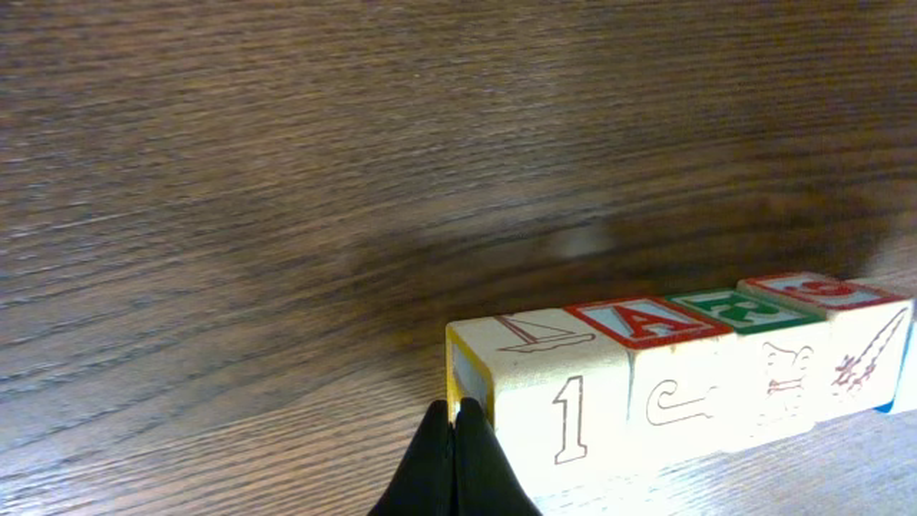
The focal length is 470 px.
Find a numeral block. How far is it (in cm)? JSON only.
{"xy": [542, 370], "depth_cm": 8.9}
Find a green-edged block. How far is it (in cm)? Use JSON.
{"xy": [755, 316], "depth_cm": 11.4}
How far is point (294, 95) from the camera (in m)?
0.093
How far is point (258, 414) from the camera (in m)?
0.104
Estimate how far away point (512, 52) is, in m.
0.106
